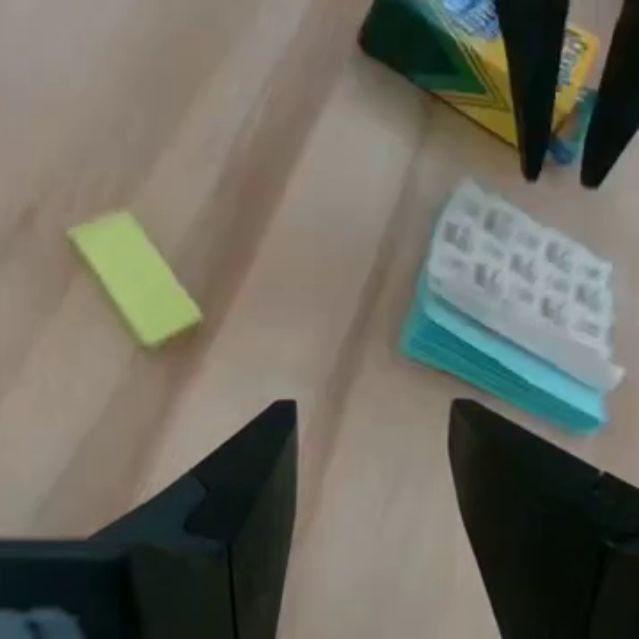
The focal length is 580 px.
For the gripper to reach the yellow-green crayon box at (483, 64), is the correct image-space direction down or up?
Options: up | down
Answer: up
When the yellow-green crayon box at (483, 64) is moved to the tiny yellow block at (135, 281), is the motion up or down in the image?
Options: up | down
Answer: down
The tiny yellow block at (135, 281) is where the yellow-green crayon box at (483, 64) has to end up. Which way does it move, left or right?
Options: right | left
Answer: left
